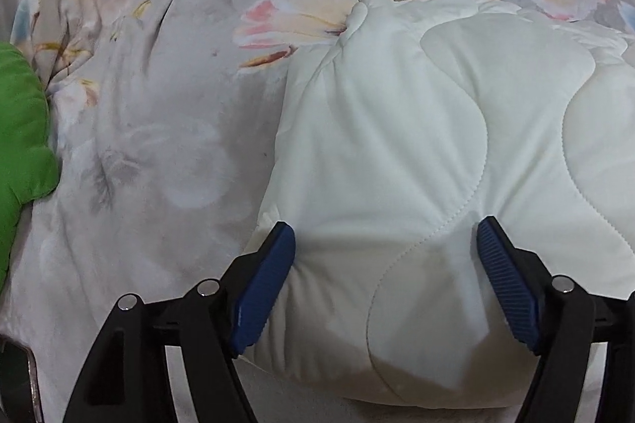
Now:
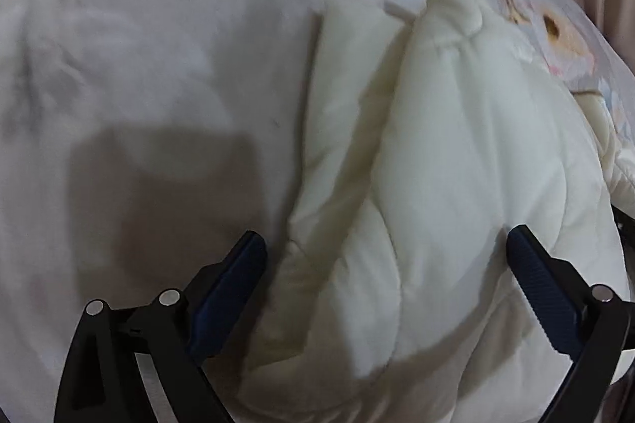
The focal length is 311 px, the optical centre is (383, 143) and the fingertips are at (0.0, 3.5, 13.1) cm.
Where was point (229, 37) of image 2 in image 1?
[230, 112]
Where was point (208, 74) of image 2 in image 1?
[217, 139]
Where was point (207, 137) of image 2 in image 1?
[218, 176]
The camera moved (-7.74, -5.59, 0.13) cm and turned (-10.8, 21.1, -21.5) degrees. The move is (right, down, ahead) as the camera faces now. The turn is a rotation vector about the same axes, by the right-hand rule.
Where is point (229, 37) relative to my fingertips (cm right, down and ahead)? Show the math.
Same point in image 1: (230, 112)
Lens distortion: significant, but it mostly cancels in the depth
Without the rotation = (230, 112) rotated by (10.8, -21.1, 21.5) degrees = (78, -72)
Parallax in x = 78 - 229 = -151 px
Pixels from centre = 78 - 383 = -305 px
Depth = (focal length * move right - pixels from centre * move ahead) / parallax = (311 * (-7.74) - (-305) * 0.13) / (-151) = (-2407.14 - (-39.65)) / (-151) = -2367.49 / (-151) = 15.7 cm
Right of the camera ~ -8.9 cm
Down from the camera ~ -6.2 cm
Offset = (right, down, depth) - fingertips = (-8.9, -6.2, 15.7) - (0.0, 3.5, 13.1) = (-8.9, -9.7, 2.6) cm
Is that point where the fingertips would close? no
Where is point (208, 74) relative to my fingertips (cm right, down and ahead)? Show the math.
Same point in image 1: (217, 139)
Lens distortion: significant, but it mostly cancels in the depth
Without the rotation = (217, 139) rotated by (10.8, -21.1, 21.5) degrees = (45, -45)
Parallax in x = 45 - 208 = -163 px
Pixels from centre = 45 - 383 = -338 px
Depth = (focal length * move right - pixels from centre * move ahead) / parallax = (311 * (-7.74) - (-338) * 0.13) / (-163) = (-2407.14 - (-43.94)) / (-163) = -2363.2 / (-163) = 14.5 cm
Right of the camera ~ -9.4 cm
Down from the camera ~ -3.7 cm
Offset = (right, down, depth) - fingertips = (-9.4, -3.7, 14.5) - (0.0, 3.5, 13.1) = (-9.4, -7.2, 1.4) cm
Is that point where the fingertips would close? no
